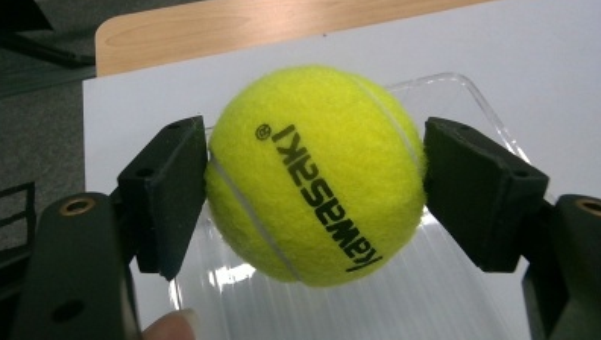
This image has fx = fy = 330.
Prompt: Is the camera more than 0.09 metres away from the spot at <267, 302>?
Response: yes

